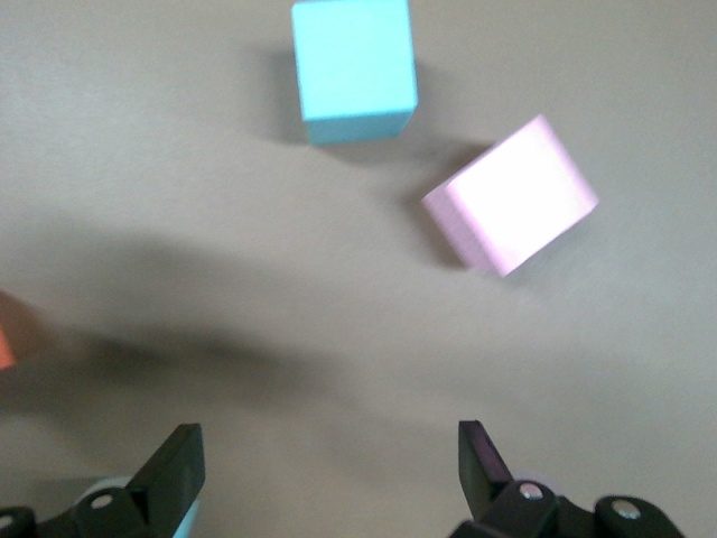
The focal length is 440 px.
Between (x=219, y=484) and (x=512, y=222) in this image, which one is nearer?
(x=512, y=222)

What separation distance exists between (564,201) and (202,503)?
29.8 centimetres

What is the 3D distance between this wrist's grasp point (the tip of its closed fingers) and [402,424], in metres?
0.14

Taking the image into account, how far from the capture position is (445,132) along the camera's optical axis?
288 mm

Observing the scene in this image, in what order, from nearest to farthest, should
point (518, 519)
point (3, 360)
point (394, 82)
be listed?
point (518, 519)
point (394, 82)
point (3, 360)

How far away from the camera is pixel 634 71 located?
29.3 centimetres

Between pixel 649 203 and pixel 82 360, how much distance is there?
1.307 feet

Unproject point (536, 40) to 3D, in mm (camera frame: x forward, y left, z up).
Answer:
(288, -117, 154)

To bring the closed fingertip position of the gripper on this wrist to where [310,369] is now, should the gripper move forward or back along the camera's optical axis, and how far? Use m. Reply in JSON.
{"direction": "forward", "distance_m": 0.127}

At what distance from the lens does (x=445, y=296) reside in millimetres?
294

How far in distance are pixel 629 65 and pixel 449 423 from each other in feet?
0.90

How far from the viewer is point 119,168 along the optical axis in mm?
278

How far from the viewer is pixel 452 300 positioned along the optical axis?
294mm

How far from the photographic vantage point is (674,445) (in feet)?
1.01

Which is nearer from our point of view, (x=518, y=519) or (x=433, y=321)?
(x=518, y=519)

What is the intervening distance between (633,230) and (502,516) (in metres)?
0.27

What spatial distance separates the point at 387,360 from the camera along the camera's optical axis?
0.962ft

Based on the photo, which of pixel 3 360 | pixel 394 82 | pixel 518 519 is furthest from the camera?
pixel 3 360

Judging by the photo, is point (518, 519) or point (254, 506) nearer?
point (518, 519)

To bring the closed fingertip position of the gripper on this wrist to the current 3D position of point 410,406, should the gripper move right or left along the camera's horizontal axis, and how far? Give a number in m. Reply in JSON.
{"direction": "right", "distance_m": 0.045}

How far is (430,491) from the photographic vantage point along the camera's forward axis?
0.984 feet

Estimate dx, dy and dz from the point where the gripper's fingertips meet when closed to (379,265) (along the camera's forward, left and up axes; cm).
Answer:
(12.6, -2.3, 6.3)

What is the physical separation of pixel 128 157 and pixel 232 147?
0.220 ft

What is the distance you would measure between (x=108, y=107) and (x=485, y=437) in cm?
29.2

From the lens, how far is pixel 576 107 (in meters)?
0.29

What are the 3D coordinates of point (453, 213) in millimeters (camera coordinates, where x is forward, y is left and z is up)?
(252, -53, 33)

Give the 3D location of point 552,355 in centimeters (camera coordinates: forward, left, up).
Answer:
(30.1, -13.4, -5.9)
